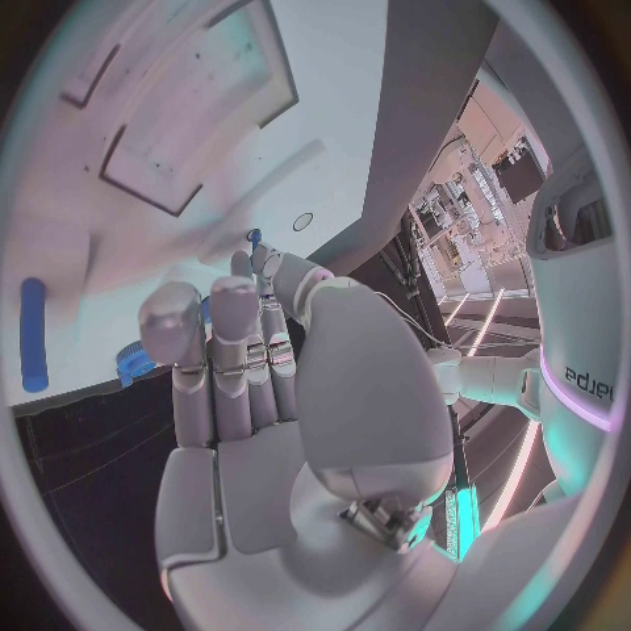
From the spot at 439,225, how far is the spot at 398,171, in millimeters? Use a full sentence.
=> The 3D distance between the spot at 439,225 and the spot at 398,171 comes to 3485 millimeters.
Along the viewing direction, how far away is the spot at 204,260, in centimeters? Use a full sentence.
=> The distance from the camera to the spot at 204,260 is 12.4 centimeters.
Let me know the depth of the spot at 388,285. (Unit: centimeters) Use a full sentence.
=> Along the camera's viewing axis, the spot at 388,285 is 64.8 centimeters out.
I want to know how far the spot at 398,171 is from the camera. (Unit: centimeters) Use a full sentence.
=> Along the camera's viewing axis, the spot at 398,171 is 18.5 centimeters out.
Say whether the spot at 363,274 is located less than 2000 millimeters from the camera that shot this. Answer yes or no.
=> yes
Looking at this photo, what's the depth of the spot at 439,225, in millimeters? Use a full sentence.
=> The distance between the lens and the spot at 439,225 is 2570 millimeters.
